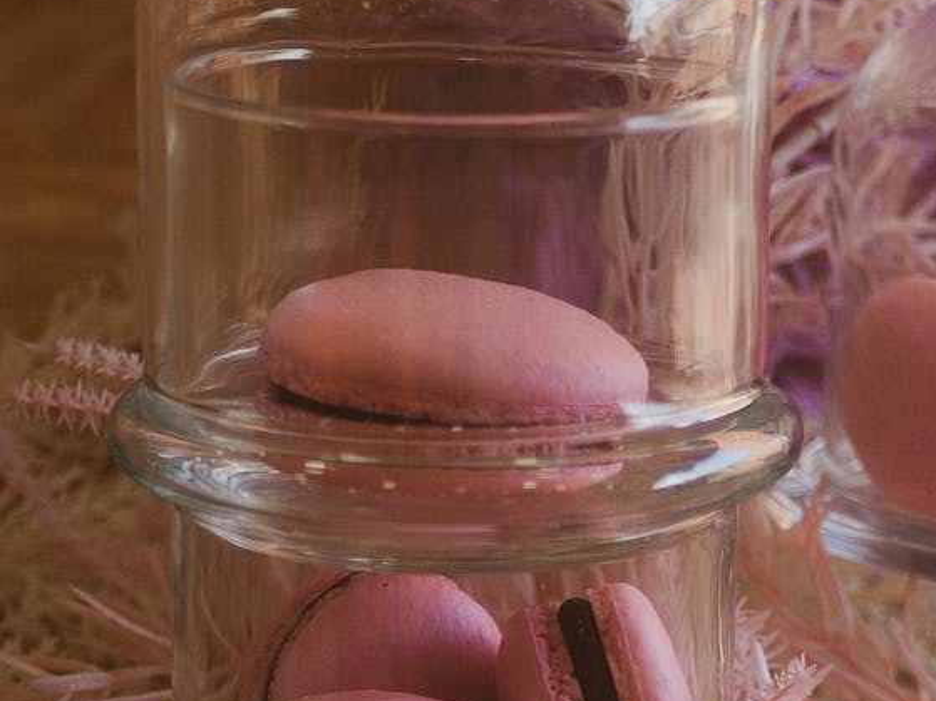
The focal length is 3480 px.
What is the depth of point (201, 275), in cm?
56.2
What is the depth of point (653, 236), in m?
0.562
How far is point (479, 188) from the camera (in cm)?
55.5
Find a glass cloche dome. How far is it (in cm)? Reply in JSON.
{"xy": [454, 124], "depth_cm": 55.5}
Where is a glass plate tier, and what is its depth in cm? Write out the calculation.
Pixel: (451, 475)
Endpoints: (134, 475), (789, 464)
Apparent span = sqrt((789 - 134)**2 + (475 - 464)**2) = 655 px
Physical span ~ 9.7 cm
Depth = focal length * physical span / apparent span = 3480 * 9.7 / 655 = 51.5 cm
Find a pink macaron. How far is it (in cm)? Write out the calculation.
Pixel: (447, 350)
Endpoints: (262, 335), (647, 372)
Apparent span = sqrt((647 - 262)**2 + (372 - 335)**2) = 387 px
Physical span ~ 5.7 cm
Depth = focal length * physical span / apparent span = 3480 * 5.7 / 387 = 51.3 cm
